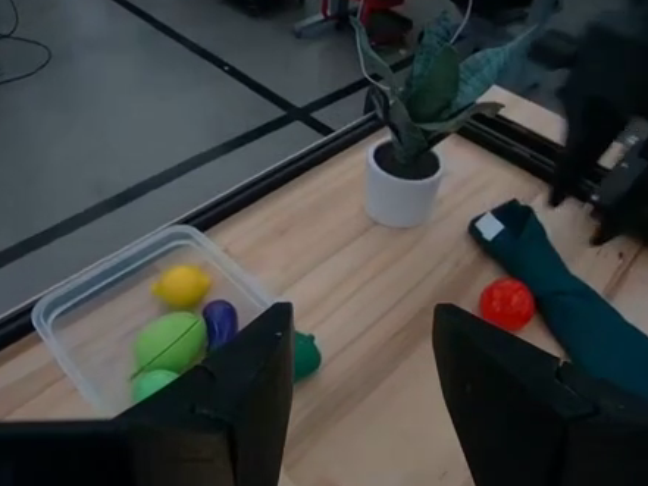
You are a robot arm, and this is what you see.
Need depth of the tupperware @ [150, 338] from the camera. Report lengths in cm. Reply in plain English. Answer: From the lens, the tupperware @ [150, 338] is about 42.7 centimeters away.
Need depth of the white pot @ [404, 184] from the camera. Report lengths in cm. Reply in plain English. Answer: From the lens, the white pot @ [404, 184] is about 55.9 centimeters away.
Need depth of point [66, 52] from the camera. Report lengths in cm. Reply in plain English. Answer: From the lens, point [66, 52] is about 261.7 centimeters away.
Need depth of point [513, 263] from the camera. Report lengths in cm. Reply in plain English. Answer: From the lens, point [513, 263] is about 56.1 centimeters away.
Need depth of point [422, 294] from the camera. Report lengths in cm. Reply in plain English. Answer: From the lens, point [422, 294] is about 54.0 centimeters away.
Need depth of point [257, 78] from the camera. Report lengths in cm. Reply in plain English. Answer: From the lens, point [257, 78] is about 257.5 centimeters away.
